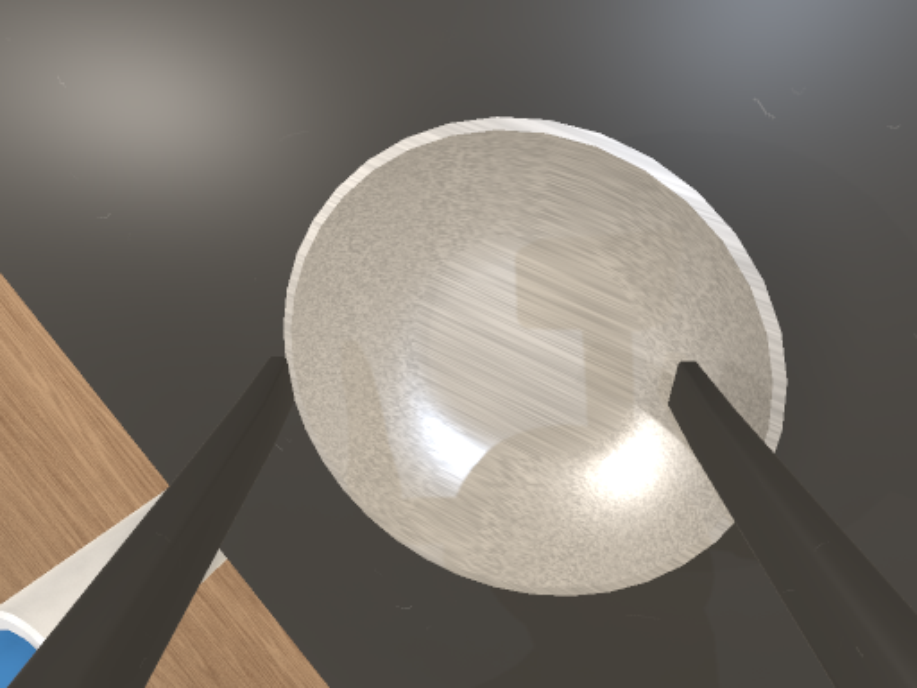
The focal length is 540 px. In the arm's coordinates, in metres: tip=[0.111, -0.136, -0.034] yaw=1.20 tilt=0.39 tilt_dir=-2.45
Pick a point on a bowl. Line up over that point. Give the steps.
Bowl: at (527, 352)
Going straight down, the gripper lands at: (519, 333)
Offset right in the picture ≈ 0.004 m
Offset up in the picture ≈ -0.007 m
Picture right, in the arm's axes = (cos(yaw), sin(yaw)) = (cos(1.20), sin(1.20)) = (0.362, 0.932)
Picture up, in the arm's axes = (-sin(yaw), cos(yaw)) = (-0.932, 0.362)
Move = offset right × picture right + offset up × picture up = 0.004 × (0.362, 0.932) + (-0.007) × (-0.932, 0.362) = (0.008, 0.001) m
Goal = tip + move = (0.111, -0.136) + (0.008, 0.001) = (0.119, -0.135) m
Distance to move = √(0.008² + 0.001²) = 0.008 m
Lined up before moving (within 0.02 m)? 0.008 < 0.02, so yes
